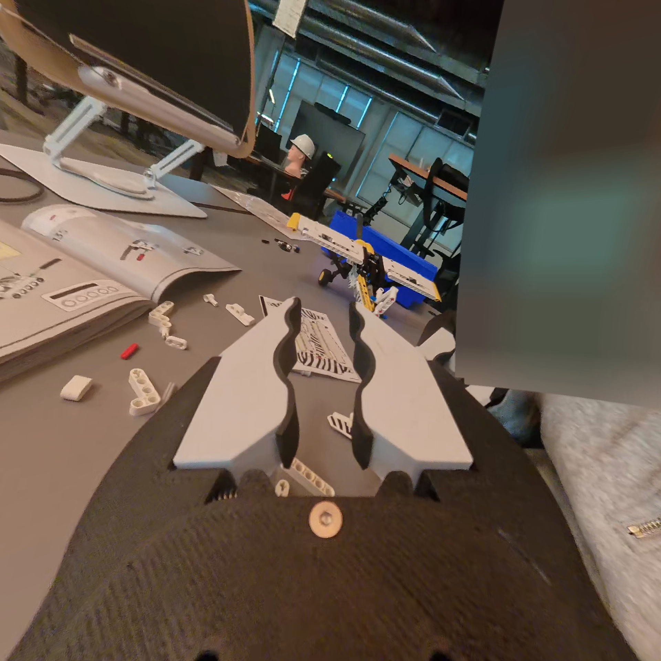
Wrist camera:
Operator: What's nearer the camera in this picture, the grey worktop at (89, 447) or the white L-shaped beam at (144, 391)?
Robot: grey worktop
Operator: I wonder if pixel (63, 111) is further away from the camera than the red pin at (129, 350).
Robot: yep
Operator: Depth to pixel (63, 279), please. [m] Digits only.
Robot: 0.197
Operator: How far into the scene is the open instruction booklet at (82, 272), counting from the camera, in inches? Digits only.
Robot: 8.3
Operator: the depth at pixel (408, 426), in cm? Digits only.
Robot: 7.2
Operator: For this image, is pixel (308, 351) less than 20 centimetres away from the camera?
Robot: nope
